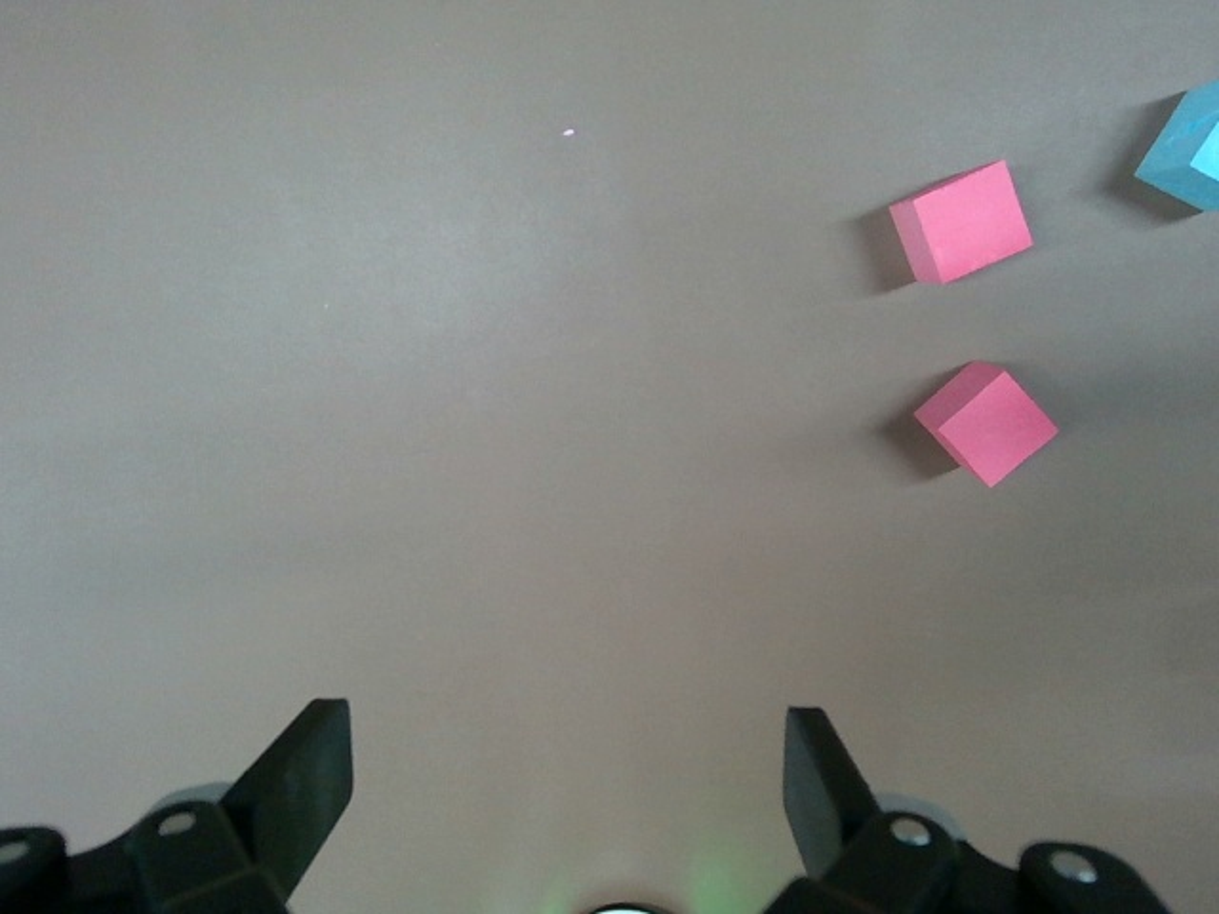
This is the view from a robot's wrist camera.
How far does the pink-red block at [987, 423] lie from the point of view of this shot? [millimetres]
510

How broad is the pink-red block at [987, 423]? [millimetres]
76

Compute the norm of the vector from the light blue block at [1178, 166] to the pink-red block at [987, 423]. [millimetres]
197

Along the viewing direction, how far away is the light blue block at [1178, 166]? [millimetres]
471

